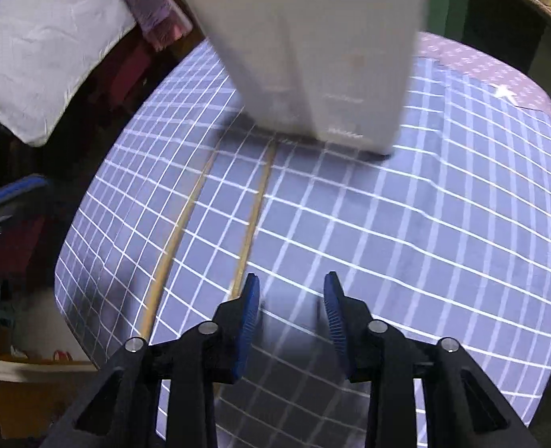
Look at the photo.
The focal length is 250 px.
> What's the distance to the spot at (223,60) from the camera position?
Its depth is about 5.9 in.
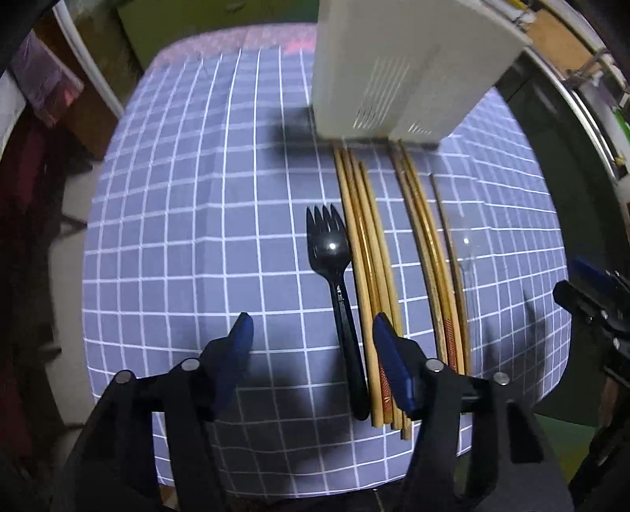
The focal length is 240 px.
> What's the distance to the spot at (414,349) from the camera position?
Its depth is about 3.3 in.
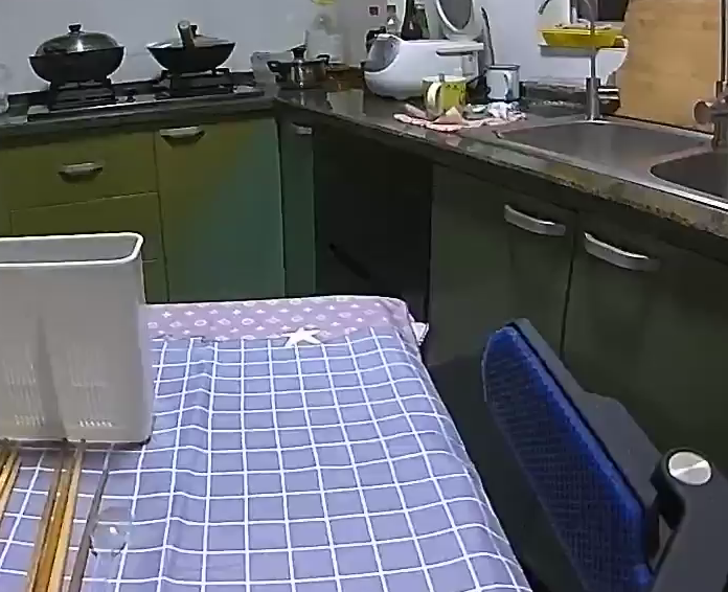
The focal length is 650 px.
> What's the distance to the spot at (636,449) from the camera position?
Its depth is about 3.5 in.
